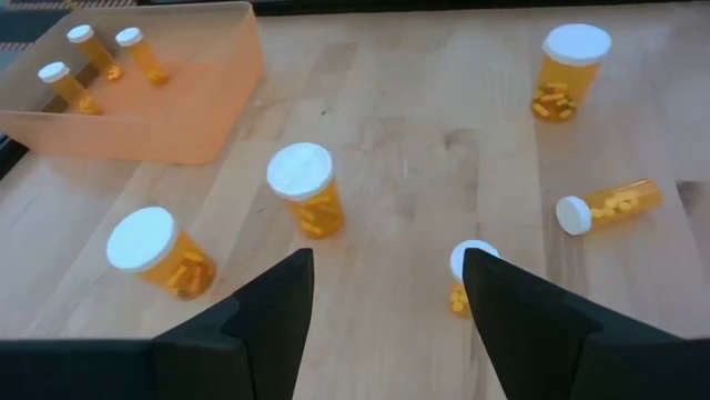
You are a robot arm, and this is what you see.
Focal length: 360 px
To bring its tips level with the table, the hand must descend 14.0 cm.
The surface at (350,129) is 0.0 cm above the table.
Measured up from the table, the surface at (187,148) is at 2.3 cm.
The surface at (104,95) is 0.0 cm above the table.
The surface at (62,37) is 5.6 cm above the table.
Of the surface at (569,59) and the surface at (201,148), the surface at (569,59) is higher.
